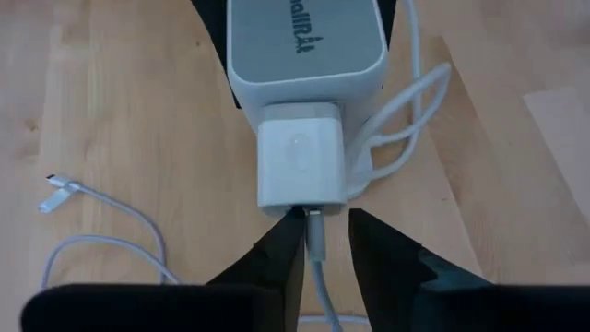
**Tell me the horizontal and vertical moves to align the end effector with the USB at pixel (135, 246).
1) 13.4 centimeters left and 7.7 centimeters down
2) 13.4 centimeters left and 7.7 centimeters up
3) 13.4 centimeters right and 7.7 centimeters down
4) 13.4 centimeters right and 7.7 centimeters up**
1) 13.4 centimeters left and 7.7 centimeters down

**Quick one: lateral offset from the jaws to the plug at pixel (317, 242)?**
0.3 centimeters left

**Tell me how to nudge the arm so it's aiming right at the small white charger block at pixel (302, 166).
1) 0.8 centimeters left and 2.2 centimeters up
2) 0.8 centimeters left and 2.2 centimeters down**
1) 0.8 centimeters left and 2.2 centimeters up

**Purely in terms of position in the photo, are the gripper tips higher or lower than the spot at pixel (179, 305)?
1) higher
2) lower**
1) higher

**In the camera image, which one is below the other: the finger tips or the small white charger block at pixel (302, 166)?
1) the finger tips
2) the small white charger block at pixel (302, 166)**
1) the finger tips

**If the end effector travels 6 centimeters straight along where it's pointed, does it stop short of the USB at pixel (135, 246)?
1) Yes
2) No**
1) Yes

